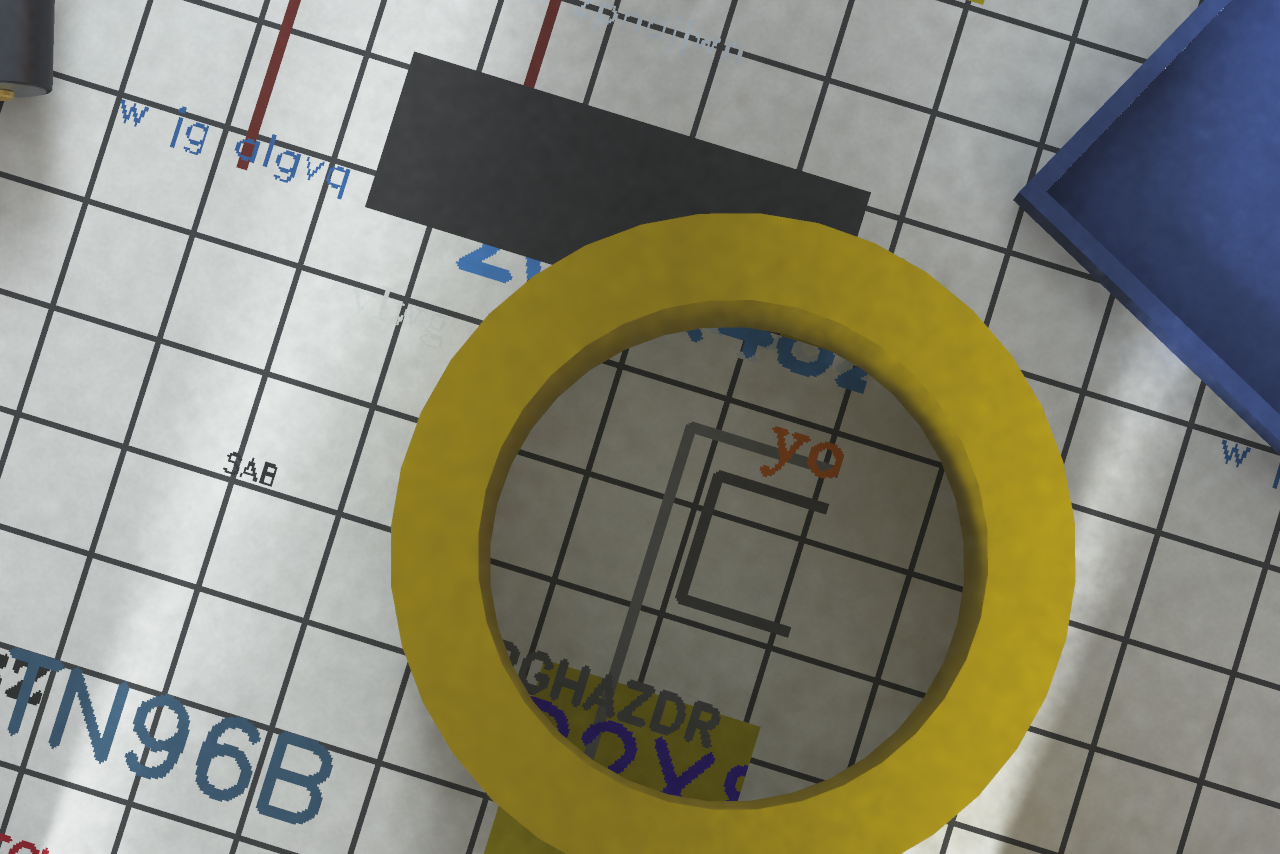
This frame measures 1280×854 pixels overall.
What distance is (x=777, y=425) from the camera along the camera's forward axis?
26.74 inches

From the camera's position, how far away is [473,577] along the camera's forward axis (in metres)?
0.630

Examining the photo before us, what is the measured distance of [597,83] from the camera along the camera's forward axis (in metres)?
0.683

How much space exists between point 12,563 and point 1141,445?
0.182m

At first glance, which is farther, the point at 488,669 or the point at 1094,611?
the point at 1094,611

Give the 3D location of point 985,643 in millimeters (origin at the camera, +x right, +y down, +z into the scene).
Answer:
(51, 32, 629)

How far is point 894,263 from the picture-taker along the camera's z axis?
63.3 centimetres

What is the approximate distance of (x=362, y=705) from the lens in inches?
26.64

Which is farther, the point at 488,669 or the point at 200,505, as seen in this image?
the point at 200,505

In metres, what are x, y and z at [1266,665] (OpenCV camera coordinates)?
(0.100, 0.038, 0.677)

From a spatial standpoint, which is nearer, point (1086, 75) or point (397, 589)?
point (397, 589)

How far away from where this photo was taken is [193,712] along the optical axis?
0.677m

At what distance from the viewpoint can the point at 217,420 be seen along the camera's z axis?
2.229 feet

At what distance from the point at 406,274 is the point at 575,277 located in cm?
5.6

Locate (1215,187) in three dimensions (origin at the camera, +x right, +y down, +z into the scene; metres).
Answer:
(0.092, -0.038, 0.678)

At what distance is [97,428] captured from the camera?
679 mm

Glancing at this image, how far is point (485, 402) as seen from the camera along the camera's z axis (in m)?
0.631

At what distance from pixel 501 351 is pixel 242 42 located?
8.4 centimetres

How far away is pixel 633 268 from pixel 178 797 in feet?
0.388
